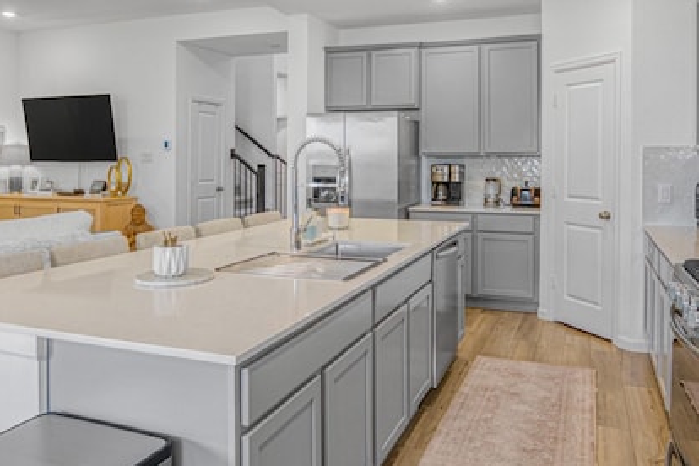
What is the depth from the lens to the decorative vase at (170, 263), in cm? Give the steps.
Edges: (151, 260), (188, 260)
Physical span across the view ~ 13.0 cm
Span in pixels = 188 - 151 = 37 px
Focal length ~ 570 px
Depth = focal length * physical span / span in pixels = 570 * 13.0 / 37 = 200.3 cm
